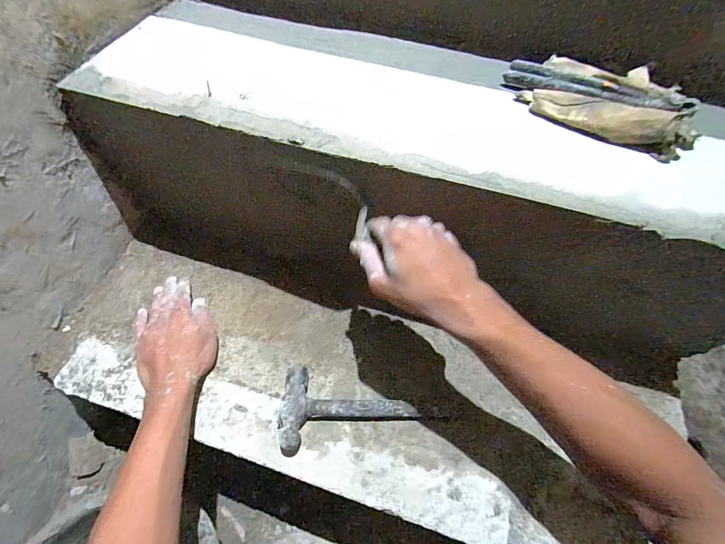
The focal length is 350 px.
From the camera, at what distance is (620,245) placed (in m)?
0.360

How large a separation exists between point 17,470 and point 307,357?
431mm

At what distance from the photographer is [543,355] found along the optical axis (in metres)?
0.298

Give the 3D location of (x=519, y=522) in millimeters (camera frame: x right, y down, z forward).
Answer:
(179, 286, 396)

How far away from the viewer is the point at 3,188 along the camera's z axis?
1.263 ft

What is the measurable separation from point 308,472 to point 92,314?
387 mm

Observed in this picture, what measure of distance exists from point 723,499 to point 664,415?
0.873 feet

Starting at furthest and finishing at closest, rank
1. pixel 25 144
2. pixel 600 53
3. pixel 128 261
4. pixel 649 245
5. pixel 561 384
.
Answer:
pixel 128 261, pixel 600 53, pixel 25 144, pixel 649 245, pixel 561 384

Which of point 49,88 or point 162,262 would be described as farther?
point 162,262

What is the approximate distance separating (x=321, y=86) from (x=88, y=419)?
62.8 cm

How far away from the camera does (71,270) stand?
48.6 cm

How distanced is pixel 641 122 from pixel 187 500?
81.7cm

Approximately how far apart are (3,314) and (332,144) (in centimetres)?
44.6

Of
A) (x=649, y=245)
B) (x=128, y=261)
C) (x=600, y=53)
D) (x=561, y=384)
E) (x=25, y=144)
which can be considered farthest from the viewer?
(x=128, y=261)

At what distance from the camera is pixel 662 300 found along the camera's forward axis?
421 millimetres

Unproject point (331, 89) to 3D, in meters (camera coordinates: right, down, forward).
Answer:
(-0.040, -0.239, 0.454)

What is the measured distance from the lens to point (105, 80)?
411 millimetres

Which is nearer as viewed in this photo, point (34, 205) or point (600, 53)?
point (34, 205)

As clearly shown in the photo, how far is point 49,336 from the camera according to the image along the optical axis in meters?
0.477

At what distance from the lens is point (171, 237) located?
55.9 cm

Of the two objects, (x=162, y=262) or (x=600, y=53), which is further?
(x=162, y=262)

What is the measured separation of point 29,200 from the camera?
16.30 inches

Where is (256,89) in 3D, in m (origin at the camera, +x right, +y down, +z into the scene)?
(-0.130, -0.224, 0.426)
